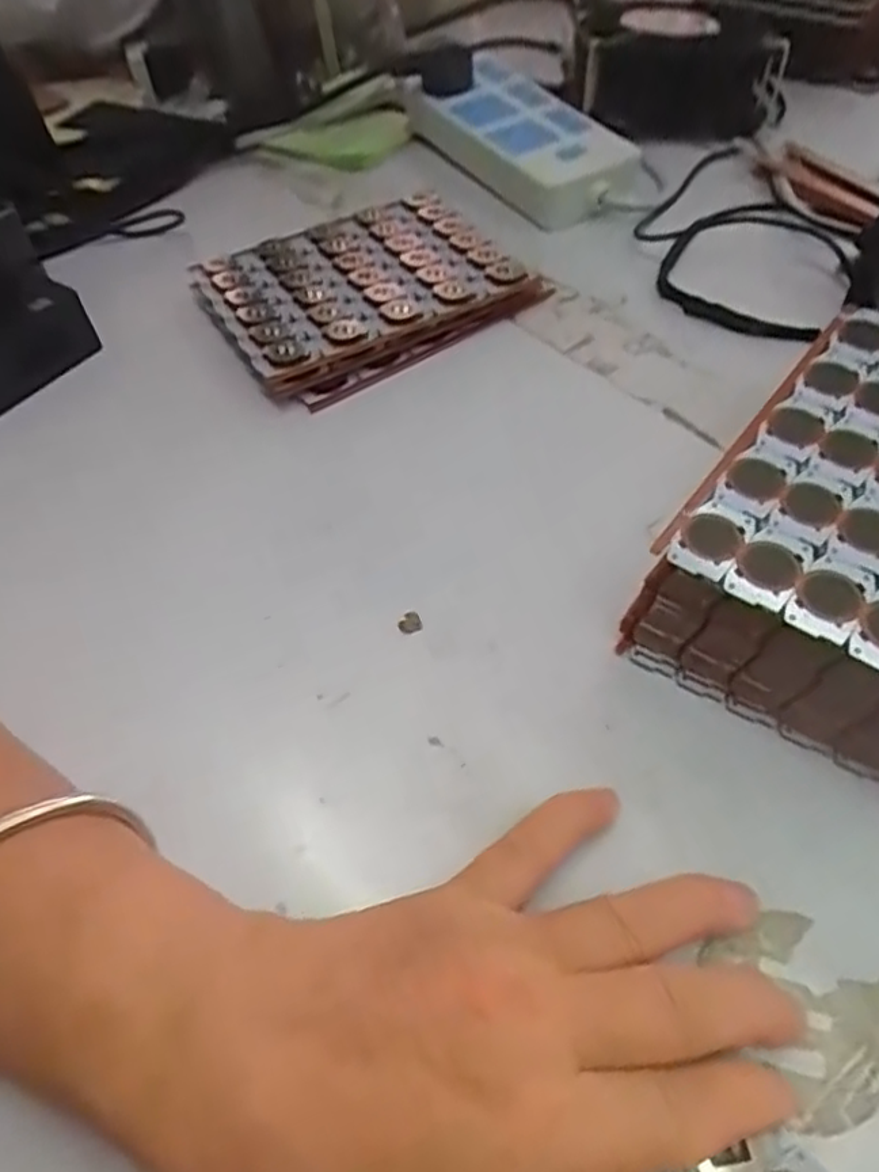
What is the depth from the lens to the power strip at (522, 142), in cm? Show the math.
Edge pixels: (411, 93), (596, 210)
True size across the view ≈ 13.6 cm
Size in the image = √((596 - 411)² + (210 - 93)²) = 219 px
Focal length ≈ 790 px
Depth = focal length · true size / size in the image = 790 · 13.6 / 219 = 49.1 cm
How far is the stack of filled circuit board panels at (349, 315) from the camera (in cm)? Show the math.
Edge pixels: (190, 269), (549, 290)
True size across the view ≈ 19.0 cm
Size in the image = √((549 - 190)² + (290 - 269)²) = 360 px
Depth = focal length · true size / size in the image = 790 · 19.0 / 360 = 41.7 cm
